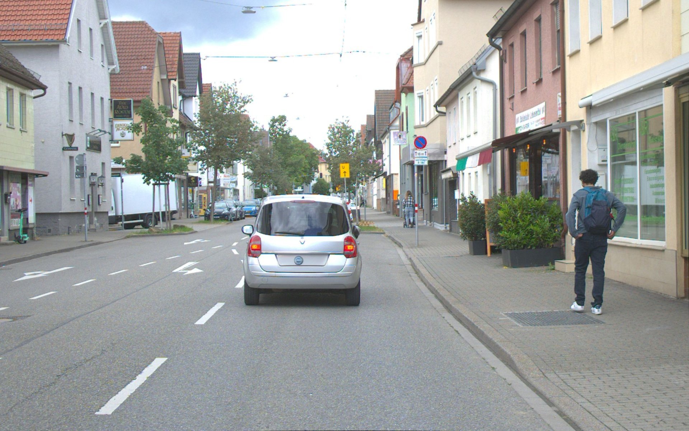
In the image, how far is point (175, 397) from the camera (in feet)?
30.9

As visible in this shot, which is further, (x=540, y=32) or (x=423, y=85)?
(x=423, y=85)

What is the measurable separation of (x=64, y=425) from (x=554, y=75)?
749 inches

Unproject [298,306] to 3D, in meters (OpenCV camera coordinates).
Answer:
(-0.62, 1.34, 17.33)

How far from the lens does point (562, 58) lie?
24.7 metres

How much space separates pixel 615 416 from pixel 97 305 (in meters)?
10.3

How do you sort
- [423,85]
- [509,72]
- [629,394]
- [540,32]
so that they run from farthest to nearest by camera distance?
1. [423,85]
2. [509,72]
3. [540,32]
4. [629,394]

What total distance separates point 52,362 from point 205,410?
3.02 meters

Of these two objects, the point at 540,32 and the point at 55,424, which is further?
the point at 540,32

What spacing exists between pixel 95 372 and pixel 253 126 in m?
68.1

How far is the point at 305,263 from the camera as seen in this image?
16.6m

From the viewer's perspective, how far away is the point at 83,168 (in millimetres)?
53118

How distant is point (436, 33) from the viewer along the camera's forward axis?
59.1 meters

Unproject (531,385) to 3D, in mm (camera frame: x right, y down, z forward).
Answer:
(1556, 1421, 10109)

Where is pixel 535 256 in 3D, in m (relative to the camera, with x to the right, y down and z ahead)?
(3.75, 0.88, 23.85)

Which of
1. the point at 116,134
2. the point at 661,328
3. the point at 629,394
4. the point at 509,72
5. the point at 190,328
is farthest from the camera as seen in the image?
the point at 116,134

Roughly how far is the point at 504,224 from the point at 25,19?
32392 mm

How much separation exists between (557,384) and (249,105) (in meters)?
70.3

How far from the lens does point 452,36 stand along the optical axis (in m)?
52.3

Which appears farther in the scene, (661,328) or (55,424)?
(661,328)

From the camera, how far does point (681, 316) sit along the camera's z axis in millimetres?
14222

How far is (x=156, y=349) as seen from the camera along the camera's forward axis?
12386 millimetres

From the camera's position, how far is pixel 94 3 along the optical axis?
5557cm
